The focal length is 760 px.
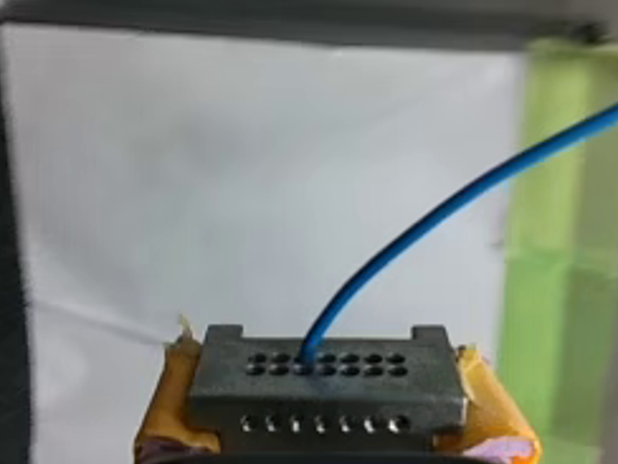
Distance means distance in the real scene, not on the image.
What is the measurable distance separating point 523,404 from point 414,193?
118 mm

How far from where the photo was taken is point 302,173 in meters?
0.374

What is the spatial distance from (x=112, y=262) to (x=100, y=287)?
2.1 centimetres

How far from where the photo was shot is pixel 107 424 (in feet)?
1.648

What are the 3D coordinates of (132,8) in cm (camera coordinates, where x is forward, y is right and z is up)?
(38.2, -8.7, 10.9)

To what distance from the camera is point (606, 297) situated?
0.338 metres

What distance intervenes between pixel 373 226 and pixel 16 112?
0.216m

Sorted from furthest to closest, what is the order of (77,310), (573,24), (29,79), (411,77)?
(77,310) → (29,79) → (411,77) → (573,24)

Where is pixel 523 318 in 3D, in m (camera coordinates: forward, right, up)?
(0.355, 0.100, -0.040)

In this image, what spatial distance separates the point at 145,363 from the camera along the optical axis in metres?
0.466

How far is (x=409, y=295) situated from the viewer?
1.224 feet

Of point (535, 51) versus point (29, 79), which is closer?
point (535, 51)

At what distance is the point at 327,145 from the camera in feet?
1.192

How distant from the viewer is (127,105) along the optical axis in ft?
1.315

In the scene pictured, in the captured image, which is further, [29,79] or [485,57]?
[29,79]

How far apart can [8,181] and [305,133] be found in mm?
195

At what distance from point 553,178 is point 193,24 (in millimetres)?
183

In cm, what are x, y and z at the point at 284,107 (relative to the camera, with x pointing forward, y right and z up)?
(36.6, -1.1, 5.9)

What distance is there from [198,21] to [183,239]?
11.6 cm

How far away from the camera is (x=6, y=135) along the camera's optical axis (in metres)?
0.442

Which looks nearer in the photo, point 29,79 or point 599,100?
point 599,100

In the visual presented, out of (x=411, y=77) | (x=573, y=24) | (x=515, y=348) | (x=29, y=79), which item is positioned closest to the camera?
(x=573, y=24)

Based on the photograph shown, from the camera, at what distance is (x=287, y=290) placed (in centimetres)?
40.2
